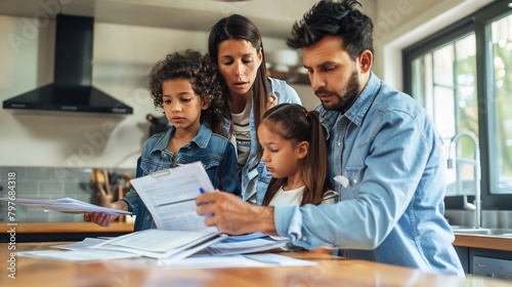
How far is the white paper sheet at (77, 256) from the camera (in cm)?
87.5
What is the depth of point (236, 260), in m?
0.824
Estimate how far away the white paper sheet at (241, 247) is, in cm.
96.1
